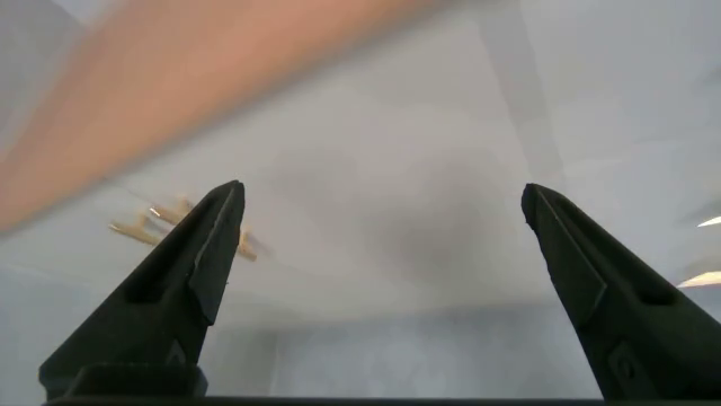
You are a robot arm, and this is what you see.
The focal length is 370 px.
[request] Estimate how far from the lens the spot at pixel 171,191 is. I need it in cm. Round it. Digits only.
[reply] 37
[request] How much further from the lens than the spot at pixel 335,217 is the spot at pixel 453,356 in cm? Round it. Digits only.
[reply] 43
[request] I'd like to know the distance between the spot at pixel 110,190 and the gold handle @ 138,234. I need it in cm. Round it. Digits only.
[reply] 11
